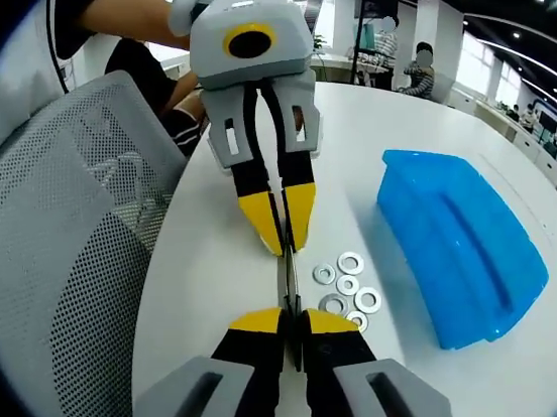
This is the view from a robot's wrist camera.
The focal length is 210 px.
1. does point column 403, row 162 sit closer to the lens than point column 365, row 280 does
nope
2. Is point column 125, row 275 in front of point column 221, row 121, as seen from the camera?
nope
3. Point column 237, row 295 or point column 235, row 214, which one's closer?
Point column 237, row 295 is nearer the lens.
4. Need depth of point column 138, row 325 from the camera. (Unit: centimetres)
Close to 10.8cm.
